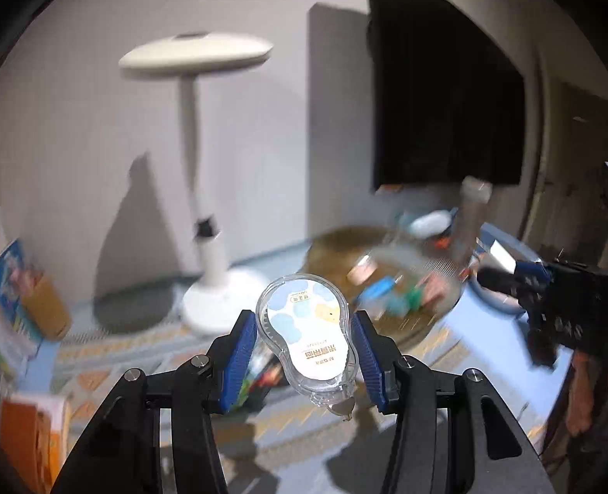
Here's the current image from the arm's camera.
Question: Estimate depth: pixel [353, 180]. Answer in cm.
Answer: 51.4 centimetres

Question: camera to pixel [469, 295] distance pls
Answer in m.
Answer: 0.387 metres

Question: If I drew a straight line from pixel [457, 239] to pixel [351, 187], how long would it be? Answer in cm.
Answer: 27.1 centimetres

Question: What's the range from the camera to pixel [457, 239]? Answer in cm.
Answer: 45.6 centimetres

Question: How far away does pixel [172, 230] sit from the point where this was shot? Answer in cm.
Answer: 39.9 centimetres

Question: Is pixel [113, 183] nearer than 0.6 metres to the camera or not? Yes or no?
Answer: yes

